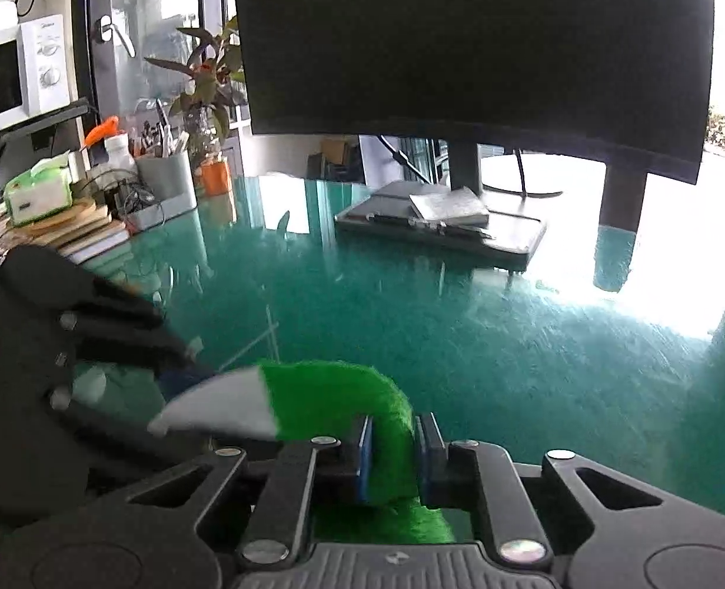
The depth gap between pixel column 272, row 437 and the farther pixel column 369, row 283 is 0.21m.
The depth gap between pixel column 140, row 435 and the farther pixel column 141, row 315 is 0.06m.
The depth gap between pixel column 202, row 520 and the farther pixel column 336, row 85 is 0.40m.
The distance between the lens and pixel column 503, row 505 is 0.06m.
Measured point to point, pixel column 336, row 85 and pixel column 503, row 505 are 0.49m apart.
